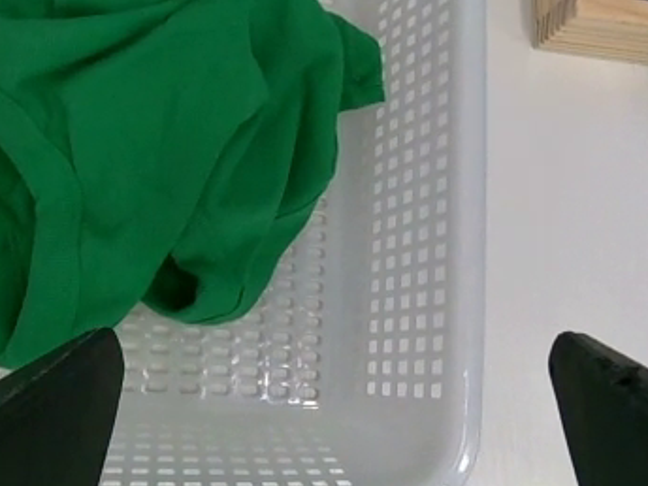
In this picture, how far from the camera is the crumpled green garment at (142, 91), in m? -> About 0.318 m.
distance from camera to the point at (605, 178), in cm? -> About 46.4 cm.
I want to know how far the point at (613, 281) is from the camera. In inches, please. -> About 17.8 in.
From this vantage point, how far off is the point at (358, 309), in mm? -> About 395 mm.
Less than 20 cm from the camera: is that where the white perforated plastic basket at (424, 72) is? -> Nope.
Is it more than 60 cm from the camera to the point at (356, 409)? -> Nope.
